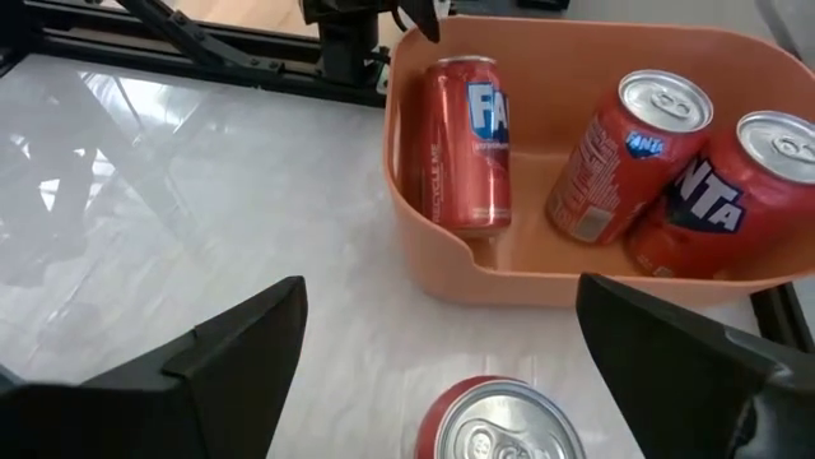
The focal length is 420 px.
> Left/right offset of the red soda can at (465, 133) with respect to the end effector (cm)? Round it. Reply in plain English.
About 3 cm to the right.
> up/down in my cam frame to face the red soda can at (465, 133)
Reply in plain English.
Up in the wrist-cam view.
> how much further does the gripper need to advance to be level with the red soda can at (465, 133)
Give it in cm. Round it. Reply in plain English.
I'd say 18 cm.
